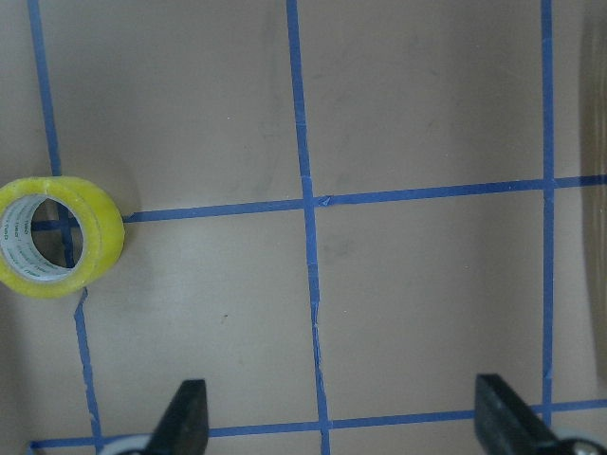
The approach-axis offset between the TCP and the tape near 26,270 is 25.0 centimeters.
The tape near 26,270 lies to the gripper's left.
